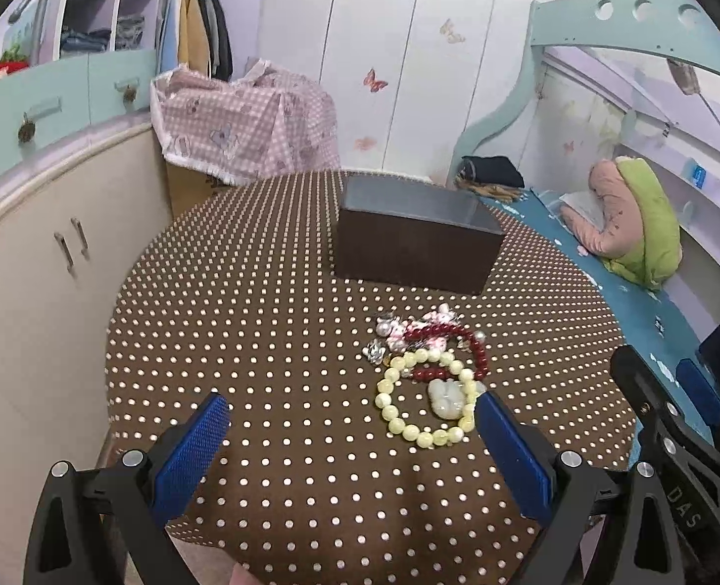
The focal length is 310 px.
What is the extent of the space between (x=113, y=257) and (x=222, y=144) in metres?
0.475

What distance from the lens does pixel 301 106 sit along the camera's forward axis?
0.904 m

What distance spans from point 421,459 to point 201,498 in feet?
0.412

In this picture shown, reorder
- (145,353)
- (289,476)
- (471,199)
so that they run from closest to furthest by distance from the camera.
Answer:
(289,476), (145,353), (471,199)

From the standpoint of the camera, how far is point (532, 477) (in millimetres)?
61

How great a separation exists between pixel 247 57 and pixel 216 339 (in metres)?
1.572

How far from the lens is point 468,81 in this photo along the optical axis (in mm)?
1282

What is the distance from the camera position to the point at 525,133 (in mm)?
1428

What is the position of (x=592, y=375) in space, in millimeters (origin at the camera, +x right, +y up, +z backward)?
(217, -73, -218)

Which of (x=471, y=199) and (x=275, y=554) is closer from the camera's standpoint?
(x=275, y=554)

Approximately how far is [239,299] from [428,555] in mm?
226

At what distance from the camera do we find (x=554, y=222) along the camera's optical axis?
4.403 ft

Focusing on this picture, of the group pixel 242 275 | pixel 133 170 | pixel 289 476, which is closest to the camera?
pixel 289 476

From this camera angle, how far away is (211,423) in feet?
0.296

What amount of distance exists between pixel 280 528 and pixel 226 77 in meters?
1.623

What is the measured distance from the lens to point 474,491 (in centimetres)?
14.0

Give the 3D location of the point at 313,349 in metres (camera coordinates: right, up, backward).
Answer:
(-0.032, -0.040, -0.209)

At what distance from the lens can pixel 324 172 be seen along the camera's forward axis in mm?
504

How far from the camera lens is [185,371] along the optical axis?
0.178 m

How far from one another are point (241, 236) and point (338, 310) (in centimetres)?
15.3

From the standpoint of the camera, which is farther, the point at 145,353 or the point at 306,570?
the point at 145,353

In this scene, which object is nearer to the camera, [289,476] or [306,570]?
[306,570]

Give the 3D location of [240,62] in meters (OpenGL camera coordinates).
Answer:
(-0.581, 1.151, -1.117)
